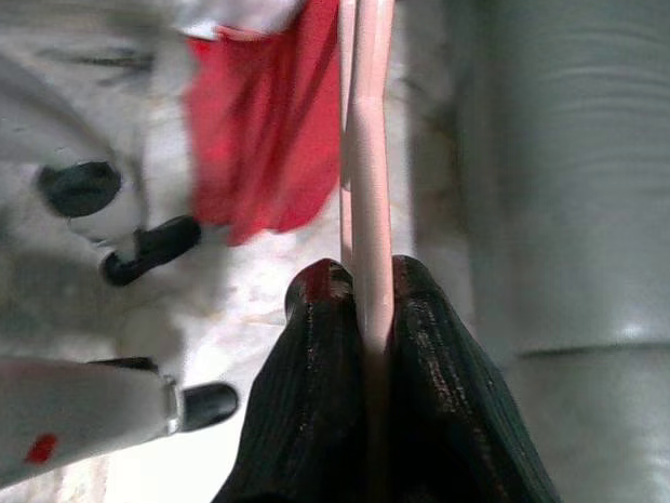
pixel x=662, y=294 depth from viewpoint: 0.423 meters
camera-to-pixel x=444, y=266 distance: 0.841 meters
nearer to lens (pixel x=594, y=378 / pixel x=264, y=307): Pixel x=594, y=378
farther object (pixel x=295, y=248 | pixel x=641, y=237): Pixel x=295, y=248
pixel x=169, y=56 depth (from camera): 0.927 meters
